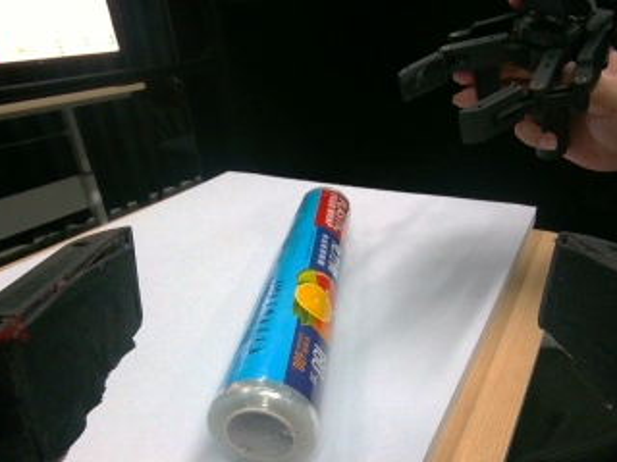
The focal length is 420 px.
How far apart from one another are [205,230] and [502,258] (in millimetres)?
347

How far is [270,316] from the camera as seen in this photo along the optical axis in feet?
0.837

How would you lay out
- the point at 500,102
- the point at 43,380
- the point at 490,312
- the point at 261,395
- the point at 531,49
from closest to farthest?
the point at 43,380
the point at 261,395
the point at 500,102
the point at 531,49
the point at 490,312

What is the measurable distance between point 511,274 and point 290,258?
22.4 cm

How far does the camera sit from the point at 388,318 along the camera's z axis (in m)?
0.343

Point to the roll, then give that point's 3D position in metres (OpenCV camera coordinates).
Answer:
[297, 308], at (-0.007, 0.049, 0.265)

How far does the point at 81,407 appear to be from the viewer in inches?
2.80

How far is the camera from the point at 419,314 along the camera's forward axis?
13.55 inches

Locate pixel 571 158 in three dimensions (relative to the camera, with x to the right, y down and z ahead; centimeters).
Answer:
(22.4, -6.1, 35.8)

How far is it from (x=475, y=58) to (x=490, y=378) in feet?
0.776

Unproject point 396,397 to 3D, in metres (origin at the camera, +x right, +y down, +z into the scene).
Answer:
(0.056, 0.107, 0.269)

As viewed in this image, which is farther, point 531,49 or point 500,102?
point 531,49

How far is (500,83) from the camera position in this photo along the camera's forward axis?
0.331 metres

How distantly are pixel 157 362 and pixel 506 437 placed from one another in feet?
0.802

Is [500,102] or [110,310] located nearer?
[110,310]

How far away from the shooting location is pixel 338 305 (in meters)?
0.365

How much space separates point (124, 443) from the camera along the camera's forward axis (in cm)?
25.3

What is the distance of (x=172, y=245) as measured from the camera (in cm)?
50.6
